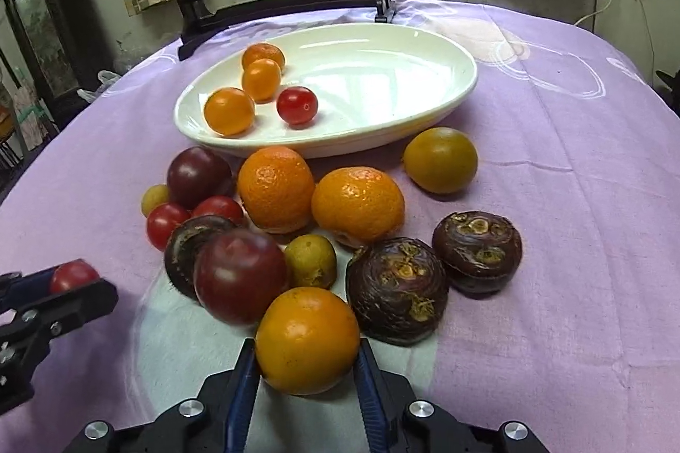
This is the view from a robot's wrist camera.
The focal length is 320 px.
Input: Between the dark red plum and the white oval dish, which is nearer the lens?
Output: dark red plum
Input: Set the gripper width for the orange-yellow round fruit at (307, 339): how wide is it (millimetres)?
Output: 33
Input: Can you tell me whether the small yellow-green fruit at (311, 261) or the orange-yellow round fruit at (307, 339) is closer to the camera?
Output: orange-yellow round fruit
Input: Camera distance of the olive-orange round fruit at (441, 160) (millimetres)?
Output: 150
